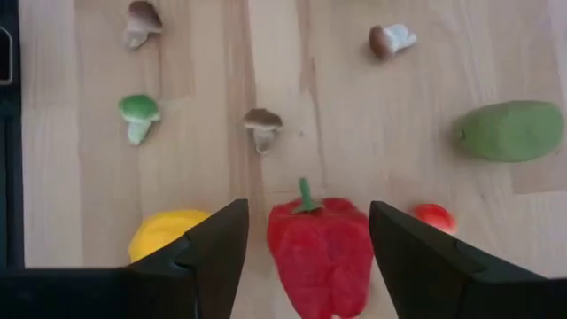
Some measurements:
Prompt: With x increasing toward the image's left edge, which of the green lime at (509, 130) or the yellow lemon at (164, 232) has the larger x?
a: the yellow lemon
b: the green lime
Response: a

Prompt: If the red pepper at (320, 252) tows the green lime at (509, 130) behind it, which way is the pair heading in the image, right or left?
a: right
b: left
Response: b

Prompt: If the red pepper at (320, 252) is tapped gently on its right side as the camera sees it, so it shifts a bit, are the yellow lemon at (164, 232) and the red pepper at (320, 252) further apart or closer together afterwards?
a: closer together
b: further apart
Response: a

